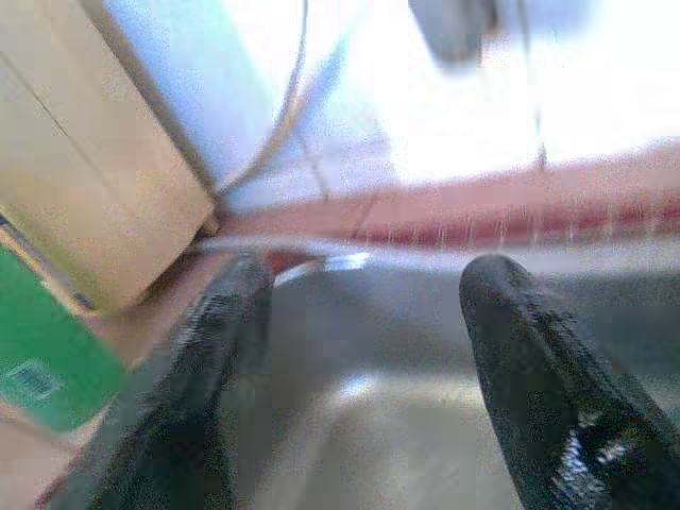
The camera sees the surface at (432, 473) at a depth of 31.4 centimeters.
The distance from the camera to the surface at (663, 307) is 21.3 centimeters.
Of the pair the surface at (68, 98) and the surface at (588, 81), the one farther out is the surface at (68, 98).
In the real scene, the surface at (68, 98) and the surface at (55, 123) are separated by 2.3 centimeters, point to point.
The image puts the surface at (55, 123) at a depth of 30.2 centimeters.
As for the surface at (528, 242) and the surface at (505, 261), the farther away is the surface at (528, 242).
